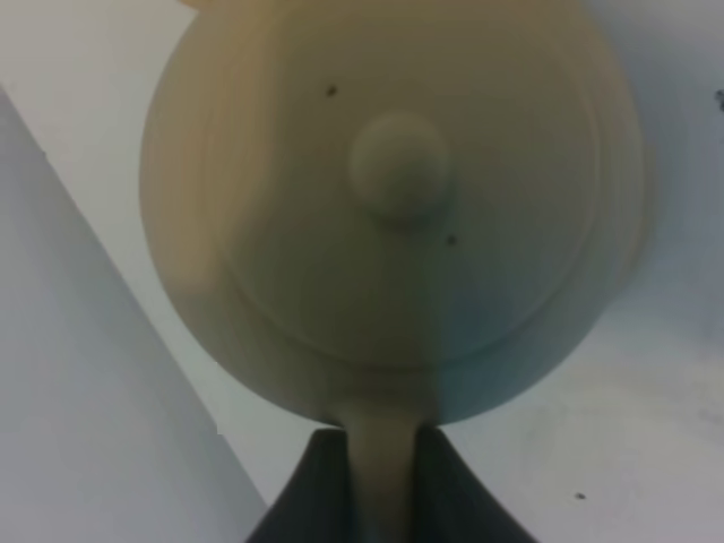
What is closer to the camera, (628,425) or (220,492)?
(628,425)

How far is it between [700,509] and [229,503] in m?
0.336

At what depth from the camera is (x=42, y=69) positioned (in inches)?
13.11

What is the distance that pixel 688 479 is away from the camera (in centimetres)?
23.6

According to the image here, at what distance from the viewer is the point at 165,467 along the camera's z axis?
1.531 feet

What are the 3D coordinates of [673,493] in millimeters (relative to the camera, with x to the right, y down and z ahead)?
(109, 79, 243)

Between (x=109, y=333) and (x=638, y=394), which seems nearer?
(x=638, y=394)

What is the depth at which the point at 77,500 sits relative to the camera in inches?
17.27

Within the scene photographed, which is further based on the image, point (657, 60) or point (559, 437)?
point (559, 437)

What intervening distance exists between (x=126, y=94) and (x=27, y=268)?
154 millimetres

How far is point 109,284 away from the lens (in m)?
0.419

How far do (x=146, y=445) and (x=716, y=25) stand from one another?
41.1 cm

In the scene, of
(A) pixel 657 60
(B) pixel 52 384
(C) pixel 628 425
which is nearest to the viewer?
(A) pixel 657 60

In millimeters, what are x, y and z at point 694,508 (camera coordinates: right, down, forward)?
(116, 84, 241)

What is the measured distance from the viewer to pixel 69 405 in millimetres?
429

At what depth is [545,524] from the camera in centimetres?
29.6

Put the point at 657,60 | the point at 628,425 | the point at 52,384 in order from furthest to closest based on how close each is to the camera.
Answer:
the point at 52,384, the point at 628,425, the point at 657,60

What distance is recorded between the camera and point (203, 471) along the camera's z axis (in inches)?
18.71

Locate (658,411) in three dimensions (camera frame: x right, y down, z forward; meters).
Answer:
(0.097, 0.047, 0.227)

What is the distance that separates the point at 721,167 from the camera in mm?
173

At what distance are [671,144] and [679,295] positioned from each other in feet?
0.155

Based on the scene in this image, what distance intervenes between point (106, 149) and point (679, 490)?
0.291 metres

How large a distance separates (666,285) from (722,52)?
0.068 meters
